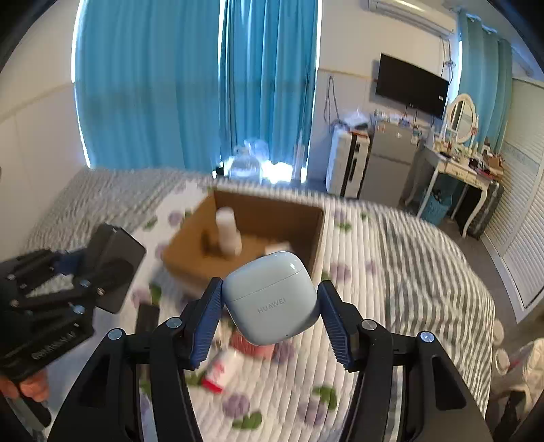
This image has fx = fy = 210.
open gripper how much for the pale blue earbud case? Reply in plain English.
The width across the pale blue earbud case works out to 1.8 inches.

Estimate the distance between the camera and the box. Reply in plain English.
The picture puts the box at a depth of 15.4 inches.

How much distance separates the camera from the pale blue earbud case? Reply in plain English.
The range from the camera to the pale blue earbud case is 3.9 inches.

